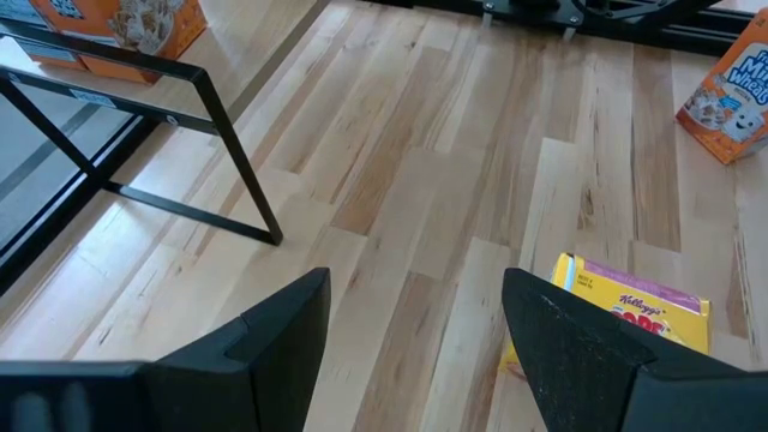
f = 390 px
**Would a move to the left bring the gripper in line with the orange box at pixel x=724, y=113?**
no

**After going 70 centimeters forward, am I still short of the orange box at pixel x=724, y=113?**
no

